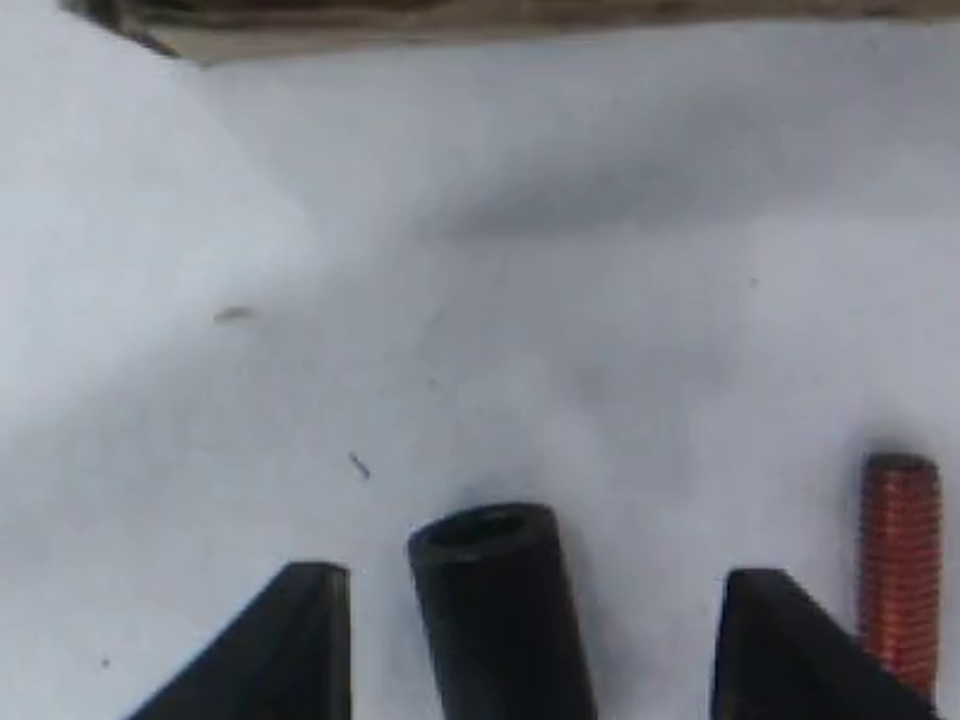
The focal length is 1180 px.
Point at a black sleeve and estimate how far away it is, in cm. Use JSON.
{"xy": [510, 661], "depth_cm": 13.5}
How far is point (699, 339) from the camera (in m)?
0.15
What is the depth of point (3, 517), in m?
0.14
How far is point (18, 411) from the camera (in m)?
0.14
